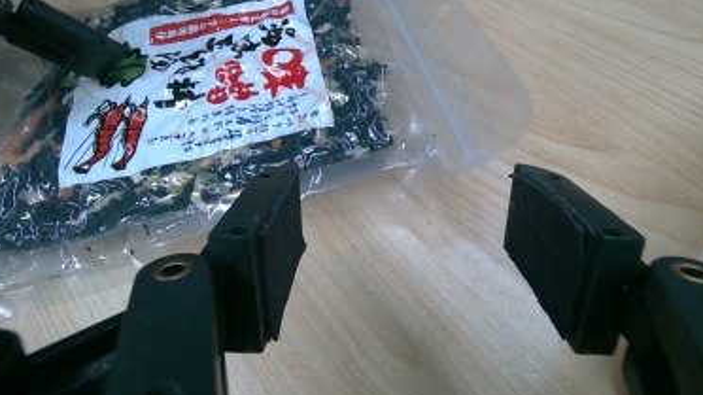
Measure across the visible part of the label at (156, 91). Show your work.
Real span ~ 12.0 cm
Edge pixels: (70, 113), (316, 53)
Span in the image = sqrt((316 - 70)**2 + (113 - 53)**2) = 253 px
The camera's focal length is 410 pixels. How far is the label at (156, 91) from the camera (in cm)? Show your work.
Distance = focal length * real span / span in the image = 410 * 12.0 / 253 = 19.4 cm
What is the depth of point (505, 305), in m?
0.149
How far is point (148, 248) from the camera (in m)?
0.167
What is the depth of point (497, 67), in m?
0.214
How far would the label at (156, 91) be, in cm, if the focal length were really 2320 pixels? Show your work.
Distance = focal length * real span / span in the image = 2320 * 12.0 / 253 = 110.0 cm
